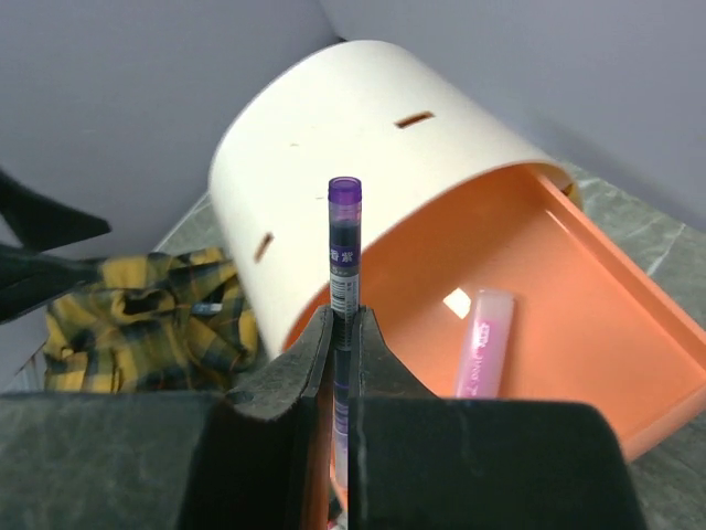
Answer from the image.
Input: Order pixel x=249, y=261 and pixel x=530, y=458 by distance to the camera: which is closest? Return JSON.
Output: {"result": "pixel x=530, y=458"}
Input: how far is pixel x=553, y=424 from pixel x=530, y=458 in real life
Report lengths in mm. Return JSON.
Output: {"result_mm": 3}
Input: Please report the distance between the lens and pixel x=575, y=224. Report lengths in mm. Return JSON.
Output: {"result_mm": 231}
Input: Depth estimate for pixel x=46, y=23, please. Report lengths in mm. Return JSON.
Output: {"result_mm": 501}
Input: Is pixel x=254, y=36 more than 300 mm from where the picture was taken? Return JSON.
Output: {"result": true}
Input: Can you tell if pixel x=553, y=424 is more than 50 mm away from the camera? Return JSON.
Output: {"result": false}
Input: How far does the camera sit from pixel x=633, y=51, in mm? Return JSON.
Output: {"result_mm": 292}
